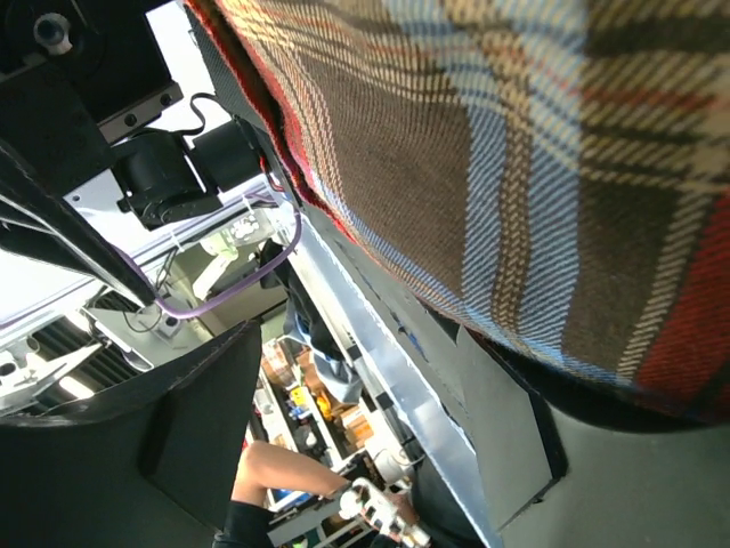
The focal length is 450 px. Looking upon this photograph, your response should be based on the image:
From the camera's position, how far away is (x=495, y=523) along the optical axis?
0.323 ft

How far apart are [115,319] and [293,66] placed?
858 mm

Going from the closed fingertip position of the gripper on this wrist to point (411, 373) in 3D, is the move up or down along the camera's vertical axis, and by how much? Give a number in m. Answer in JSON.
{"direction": "down", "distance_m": 0.071}

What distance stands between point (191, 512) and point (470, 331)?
0.08 metres

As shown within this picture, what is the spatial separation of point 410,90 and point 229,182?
42.8cm

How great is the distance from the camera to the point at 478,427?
4.48 inches

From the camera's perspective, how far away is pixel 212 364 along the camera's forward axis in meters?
0.10

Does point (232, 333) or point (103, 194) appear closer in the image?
point (232, 333)

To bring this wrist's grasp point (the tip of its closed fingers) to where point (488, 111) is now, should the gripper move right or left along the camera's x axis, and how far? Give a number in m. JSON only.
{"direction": "right", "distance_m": 0.020}

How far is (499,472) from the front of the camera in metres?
0.10

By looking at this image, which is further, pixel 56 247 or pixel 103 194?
pixel 103 194

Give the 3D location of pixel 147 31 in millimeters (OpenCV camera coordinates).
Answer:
(-102, -113, 207)

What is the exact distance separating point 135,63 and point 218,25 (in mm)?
112

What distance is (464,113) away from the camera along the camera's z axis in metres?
0.07

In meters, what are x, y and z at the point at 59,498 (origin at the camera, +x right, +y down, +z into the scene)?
(-0.037, 0.027, 0.054)

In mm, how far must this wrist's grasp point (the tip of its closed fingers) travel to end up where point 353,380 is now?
1113

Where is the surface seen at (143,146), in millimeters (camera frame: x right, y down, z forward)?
(-215, -122, 426)

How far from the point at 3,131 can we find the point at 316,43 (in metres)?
0.15

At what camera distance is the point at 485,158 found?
68 millimetres

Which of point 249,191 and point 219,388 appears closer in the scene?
point 219,388

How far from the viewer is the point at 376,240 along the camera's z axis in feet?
0.40

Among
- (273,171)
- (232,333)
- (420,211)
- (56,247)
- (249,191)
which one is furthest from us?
(249,191)

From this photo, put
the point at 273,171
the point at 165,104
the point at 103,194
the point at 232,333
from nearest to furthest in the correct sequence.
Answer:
the point at 232,333 → the point at 165,104 → the point at 103,194 → the point at 273,171

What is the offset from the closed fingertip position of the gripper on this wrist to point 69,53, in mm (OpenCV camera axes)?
(-121, -110, 35)

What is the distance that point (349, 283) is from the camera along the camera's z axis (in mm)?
442

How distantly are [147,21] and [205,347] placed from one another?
0.17m

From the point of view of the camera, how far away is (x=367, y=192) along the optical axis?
0.11m
